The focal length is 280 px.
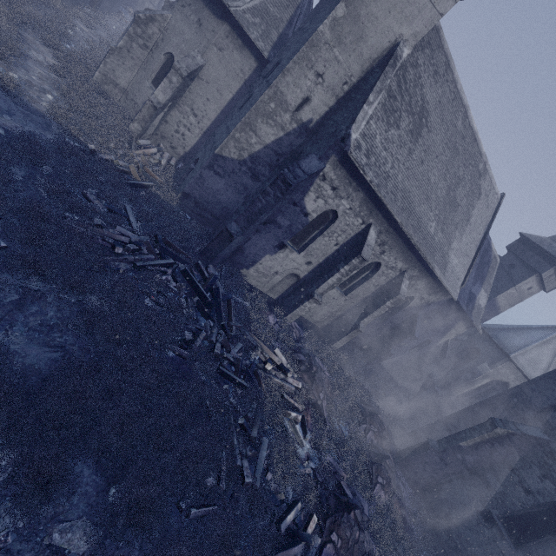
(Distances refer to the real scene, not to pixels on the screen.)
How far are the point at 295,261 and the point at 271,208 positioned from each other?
149 inches

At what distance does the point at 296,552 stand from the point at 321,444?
12.5 feet

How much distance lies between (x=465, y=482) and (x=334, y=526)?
8.26 metres

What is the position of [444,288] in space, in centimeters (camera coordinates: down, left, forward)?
(67, -1024, 1711)

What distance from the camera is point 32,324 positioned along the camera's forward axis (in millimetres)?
5648

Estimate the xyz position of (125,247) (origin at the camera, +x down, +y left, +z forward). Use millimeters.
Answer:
(-919, 4542, 8281)

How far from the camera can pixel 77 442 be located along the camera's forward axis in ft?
16.0

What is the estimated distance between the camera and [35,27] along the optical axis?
1326cm

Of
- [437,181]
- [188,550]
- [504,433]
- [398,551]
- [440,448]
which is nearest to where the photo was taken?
[188,550]

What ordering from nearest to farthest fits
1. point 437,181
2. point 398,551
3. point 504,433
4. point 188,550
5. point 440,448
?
1. point 188,550
2. point 398,551
3. point 504,433
4. point 440,448
5. point 437,181

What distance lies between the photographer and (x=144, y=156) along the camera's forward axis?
1268 centimetres

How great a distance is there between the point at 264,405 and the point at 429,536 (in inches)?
382

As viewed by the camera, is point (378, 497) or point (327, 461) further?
point (378, 497)

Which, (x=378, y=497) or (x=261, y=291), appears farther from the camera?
(x=261, y=291)

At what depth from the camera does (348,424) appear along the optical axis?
1209cm

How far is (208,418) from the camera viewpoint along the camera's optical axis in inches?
283

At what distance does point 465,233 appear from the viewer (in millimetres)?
16688

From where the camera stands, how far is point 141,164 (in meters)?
11.9

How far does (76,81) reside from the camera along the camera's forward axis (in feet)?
41.8

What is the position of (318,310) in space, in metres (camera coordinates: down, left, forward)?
(1.91, -2.37, 16.30)

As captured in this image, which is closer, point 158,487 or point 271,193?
point 158,487

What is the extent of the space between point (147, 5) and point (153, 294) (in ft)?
166

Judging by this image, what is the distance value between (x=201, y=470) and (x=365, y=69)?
14.3 meters
